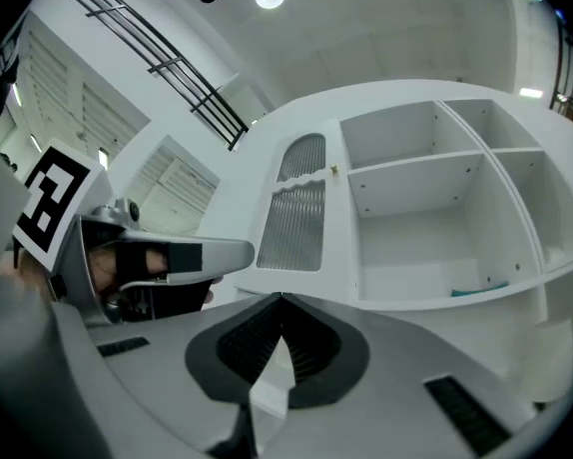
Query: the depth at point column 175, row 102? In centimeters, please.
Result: 113
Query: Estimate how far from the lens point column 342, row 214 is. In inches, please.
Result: 13
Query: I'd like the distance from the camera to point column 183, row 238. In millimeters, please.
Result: 89
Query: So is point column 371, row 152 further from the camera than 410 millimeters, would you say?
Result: yes
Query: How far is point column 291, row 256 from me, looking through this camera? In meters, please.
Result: 0.34
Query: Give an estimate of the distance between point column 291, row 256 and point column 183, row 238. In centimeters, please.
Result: 27
